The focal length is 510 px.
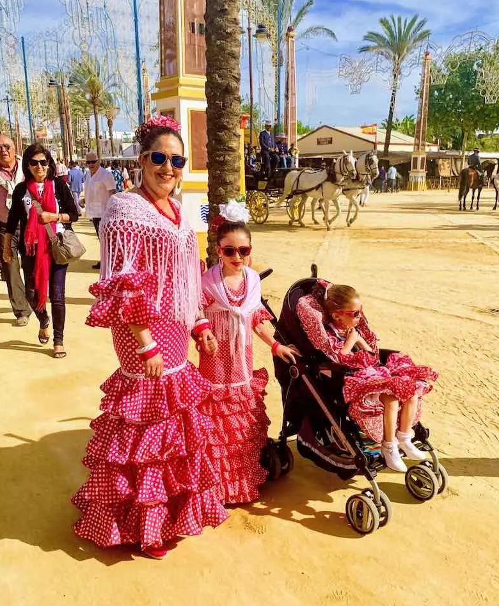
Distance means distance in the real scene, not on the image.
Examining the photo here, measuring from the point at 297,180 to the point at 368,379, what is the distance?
1311 centimetres

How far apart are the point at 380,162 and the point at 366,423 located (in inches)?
1563

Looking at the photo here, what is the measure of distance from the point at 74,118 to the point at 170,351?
5838cm

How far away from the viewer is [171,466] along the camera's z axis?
2.63 metres

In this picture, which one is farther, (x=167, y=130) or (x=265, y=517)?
(x=265, y=517)

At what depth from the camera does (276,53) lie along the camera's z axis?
3492 cm

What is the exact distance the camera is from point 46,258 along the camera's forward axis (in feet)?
16.5

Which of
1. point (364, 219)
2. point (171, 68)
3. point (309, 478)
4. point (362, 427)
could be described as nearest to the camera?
point (362, 427)

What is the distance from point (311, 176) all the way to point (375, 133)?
116 ft

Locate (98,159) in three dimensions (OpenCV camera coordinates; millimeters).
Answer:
(-2638, -2510, 8861)

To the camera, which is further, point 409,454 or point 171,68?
point 171,68

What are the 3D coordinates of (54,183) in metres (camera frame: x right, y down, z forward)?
(-1.93, -1.18, 5.03)

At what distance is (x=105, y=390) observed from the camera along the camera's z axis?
268 cm

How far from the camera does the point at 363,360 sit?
3072 millimetres

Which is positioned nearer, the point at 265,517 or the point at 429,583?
the point at 429,583

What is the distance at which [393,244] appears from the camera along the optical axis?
12307mm

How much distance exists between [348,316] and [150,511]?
1627 millimetres

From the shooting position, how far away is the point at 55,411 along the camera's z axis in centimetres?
416

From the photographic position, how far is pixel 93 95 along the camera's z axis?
137ft

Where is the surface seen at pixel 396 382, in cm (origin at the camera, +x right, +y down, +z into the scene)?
(81, 44, 286)

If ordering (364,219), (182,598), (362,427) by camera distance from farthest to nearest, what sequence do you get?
1. (364,219)
2. (362,427)
3. (182,598)

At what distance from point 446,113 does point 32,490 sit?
42347 millimetres

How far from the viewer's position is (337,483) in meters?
3.39
